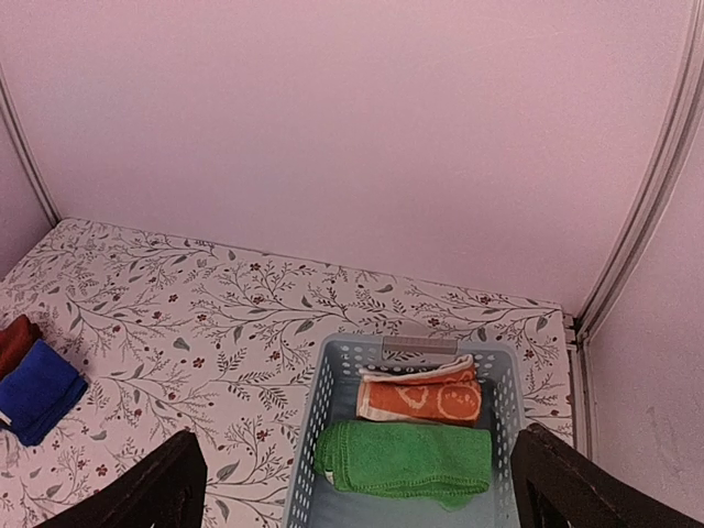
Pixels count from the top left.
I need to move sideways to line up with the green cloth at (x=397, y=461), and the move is 1.6 in to the right.
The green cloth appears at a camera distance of 12.2 in.
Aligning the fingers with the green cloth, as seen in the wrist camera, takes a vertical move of 8.3 in down.
